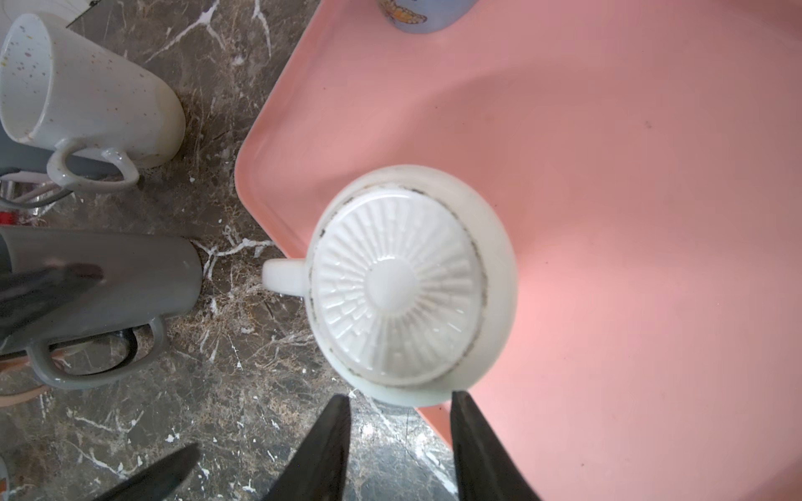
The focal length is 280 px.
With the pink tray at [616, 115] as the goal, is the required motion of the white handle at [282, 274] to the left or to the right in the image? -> Right.
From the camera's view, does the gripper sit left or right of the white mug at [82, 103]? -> Right.
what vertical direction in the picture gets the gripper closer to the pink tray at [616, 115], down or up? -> Up.
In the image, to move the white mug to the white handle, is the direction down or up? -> Down.
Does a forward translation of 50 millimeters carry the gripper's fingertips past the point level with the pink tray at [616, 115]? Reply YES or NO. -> NO.
